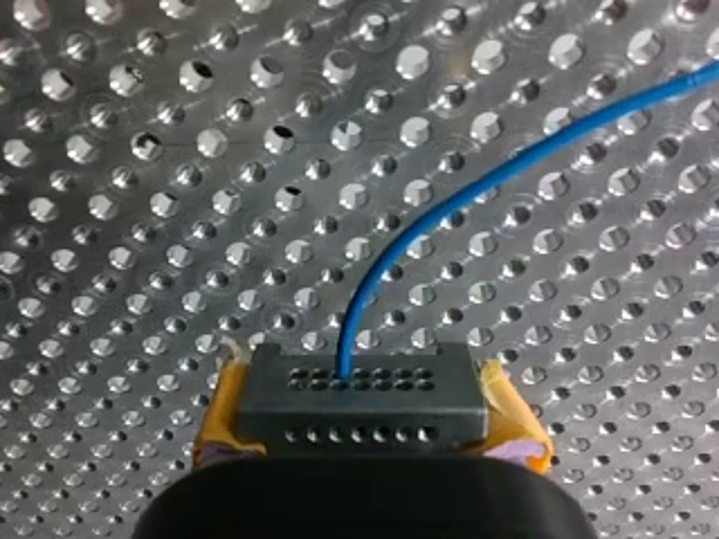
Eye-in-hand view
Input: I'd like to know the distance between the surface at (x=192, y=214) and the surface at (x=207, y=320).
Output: 4.5 cm.
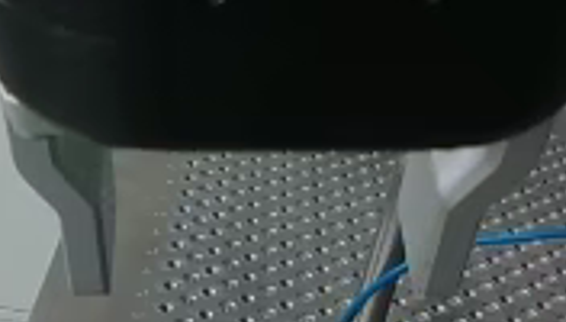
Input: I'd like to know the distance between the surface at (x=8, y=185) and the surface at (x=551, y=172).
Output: 87.7 cm.
